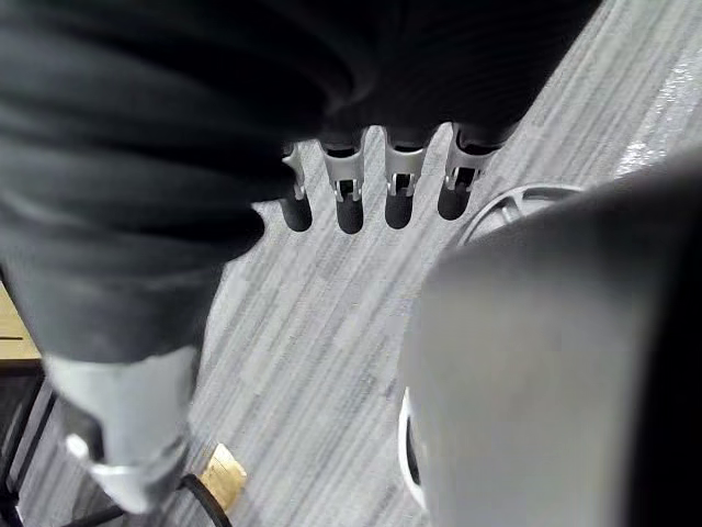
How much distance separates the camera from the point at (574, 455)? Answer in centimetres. Maybe 11.4 cm.
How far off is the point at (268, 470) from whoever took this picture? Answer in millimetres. Approximately 703 mm.
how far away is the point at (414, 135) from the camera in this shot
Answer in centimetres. It's 10.9 cm away.
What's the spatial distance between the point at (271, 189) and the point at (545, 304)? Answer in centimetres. Just about 12.7 cm.
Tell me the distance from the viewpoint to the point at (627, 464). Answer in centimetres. The point at (627, 464) sits about 10.4 cm away.
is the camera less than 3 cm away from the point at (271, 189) no
